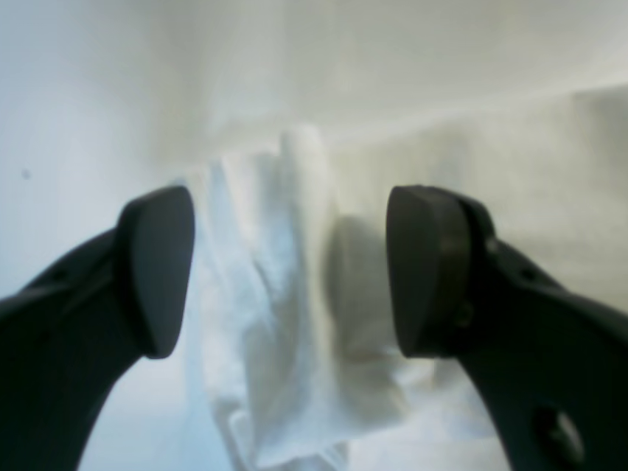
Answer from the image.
Given 300 millimetres, is point (x=453, y=50) nearer the camera than that? Yes or no? Yes.
In three-dimensional space, how far apart are point (x=399, y=114) and point (x=522, y=169)? Tell me briefly. approx 46 millimetres
How much distance separates the camera from point (x=203, y=446)? Tell me briefly. 152 millimetres.
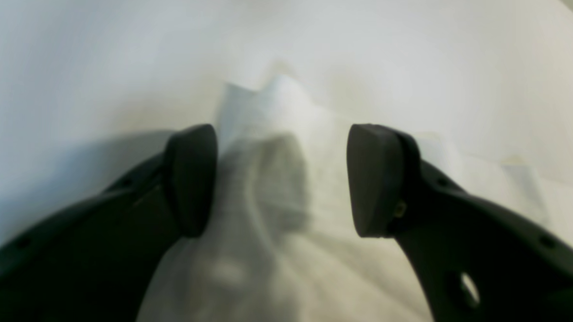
Given 200 millimetres, is point (x=304, y=178) nearer the camera than that? Yes or no? Yes.
In three-dimensional space, how far apart are point (x=351, y=94) and point (x=291, y=231)? Tell me briefly. approx 93 millimetres
How much distance separates the camera from point (x=402, y=113)? Tell me briefly. 171 millimetres.
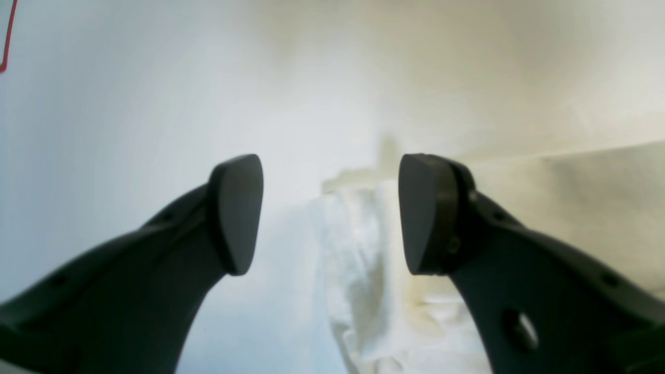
Given 300 millimetres, is point (x=553, y=160) nearer the camera than that? Yes or no? Yes.
In three-dimensional space, how far apart are point (x=553, y=160) and point (x=614, y=173)? Tell me briefly. approx 32 millimetres
How much distance separates the camera from point (x=408, y=144)? Tell me briefly. 179 millimetres.
